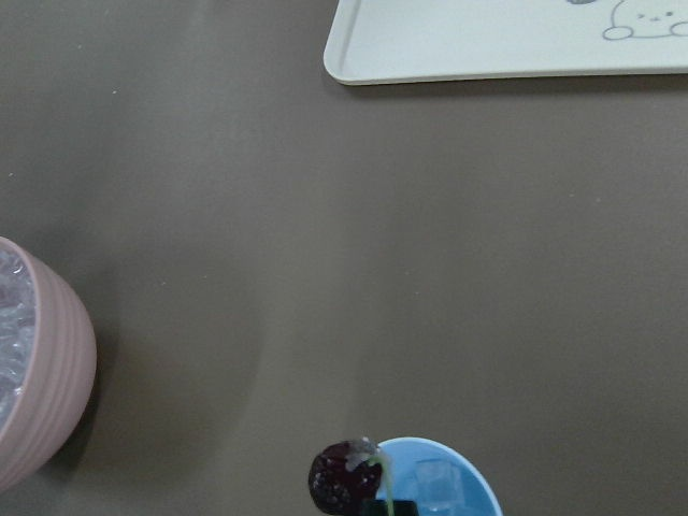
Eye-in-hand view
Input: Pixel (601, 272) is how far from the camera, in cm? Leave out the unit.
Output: 30.0
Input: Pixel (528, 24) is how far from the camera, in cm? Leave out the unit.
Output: 38.1
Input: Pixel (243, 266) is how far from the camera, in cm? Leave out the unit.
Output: 39.8
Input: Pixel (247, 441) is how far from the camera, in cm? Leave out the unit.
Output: 34.2
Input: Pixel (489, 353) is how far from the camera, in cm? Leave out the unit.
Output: 30.7
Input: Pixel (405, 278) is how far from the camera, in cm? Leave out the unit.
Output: 34.4
